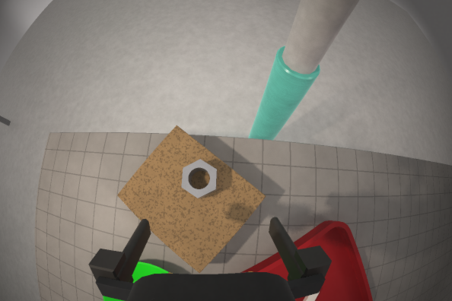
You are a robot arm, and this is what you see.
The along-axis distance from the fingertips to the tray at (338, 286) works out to three centimetres.
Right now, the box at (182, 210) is nine centimetres from the gripper tips.
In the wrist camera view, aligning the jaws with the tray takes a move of twenty-one centimetres right and seventeen centimetres down.
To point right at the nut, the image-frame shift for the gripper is up.
